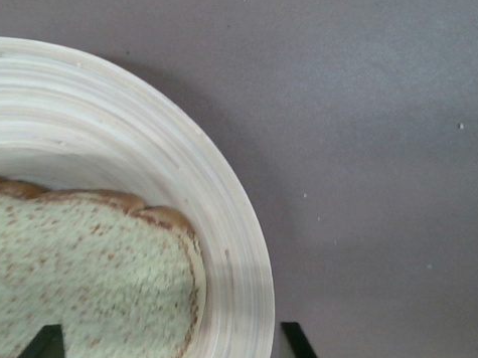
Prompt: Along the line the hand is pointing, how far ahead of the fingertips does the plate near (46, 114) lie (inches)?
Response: 2.0

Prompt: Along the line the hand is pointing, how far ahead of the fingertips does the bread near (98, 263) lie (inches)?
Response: 1.9

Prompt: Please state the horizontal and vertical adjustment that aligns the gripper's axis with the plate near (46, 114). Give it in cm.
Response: 6.7 left; 9.5 up

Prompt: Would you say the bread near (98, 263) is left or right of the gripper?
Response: left

